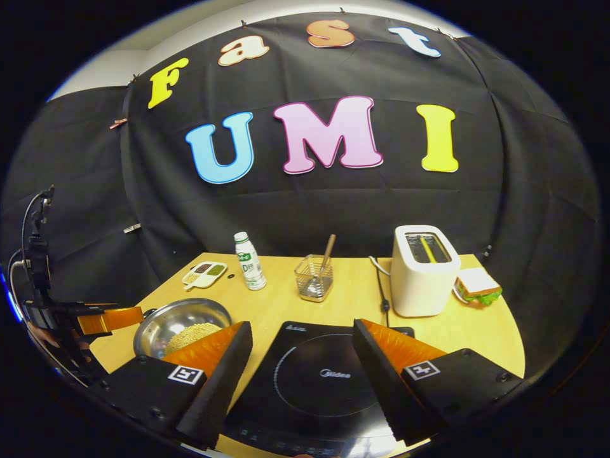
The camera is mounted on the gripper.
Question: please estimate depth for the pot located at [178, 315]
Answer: 41.6cm

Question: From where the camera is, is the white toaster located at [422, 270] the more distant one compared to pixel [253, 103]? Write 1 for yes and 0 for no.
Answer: 0

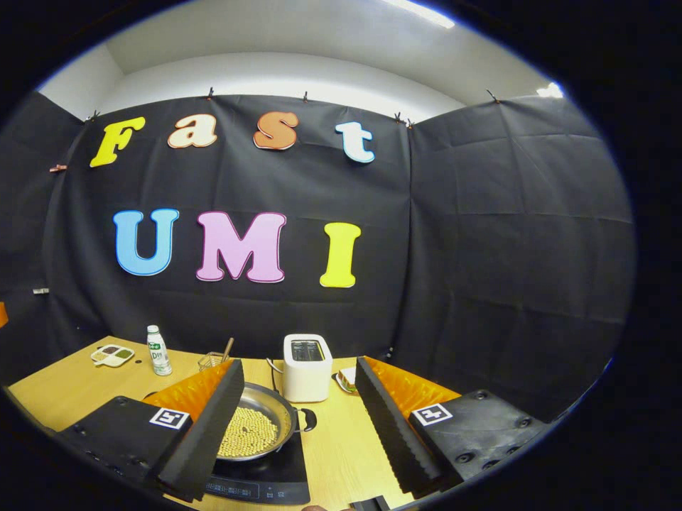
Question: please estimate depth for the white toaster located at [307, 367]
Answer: 49.8cm

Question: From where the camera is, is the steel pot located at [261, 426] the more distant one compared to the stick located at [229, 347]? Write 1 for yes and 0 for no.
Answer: 0

